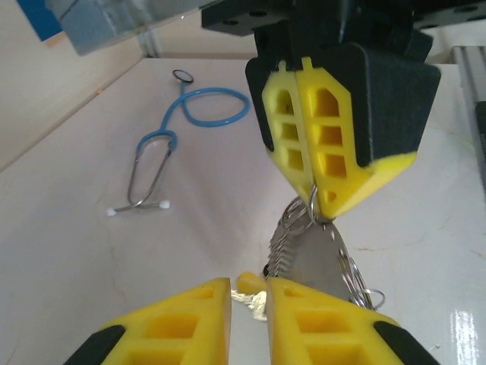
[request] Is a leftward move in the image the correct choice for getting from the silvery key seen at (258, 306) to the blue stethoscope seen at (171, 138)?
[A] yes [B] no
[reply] A
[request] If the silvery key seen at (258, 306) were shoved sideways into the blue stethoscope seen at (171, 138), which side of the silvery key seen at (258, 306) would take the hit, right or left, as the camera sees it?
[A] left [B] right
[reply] A
